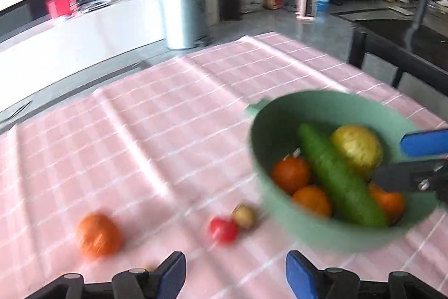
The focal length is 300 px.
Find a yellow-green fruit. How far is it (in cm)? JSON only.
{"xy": [358, 143], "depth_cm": 29.7}
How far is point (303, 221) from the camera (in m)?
0.22
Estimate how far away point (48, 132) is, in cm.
41.3
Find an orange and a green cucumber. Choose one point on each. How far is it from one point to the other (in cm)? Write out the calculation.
Orange: pixel (310, 198), depth: about 27.7 cm
Green cucumber: pixel (346, 188), depth: about 26.4 cm
Offset across the image: about 3.3 cm
Depth offset = 27.7 - 26.4 = 1.3 cm
Total distance = sqrt(offset across the image^2 + depth offset^2) = sqrt(3.3^2 + 1.3^2) = 3.5 cm
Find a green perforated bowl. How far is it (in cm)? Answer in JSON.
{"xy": [329, 110], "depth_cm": 33.6}
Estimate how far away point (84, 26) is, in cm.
127.7
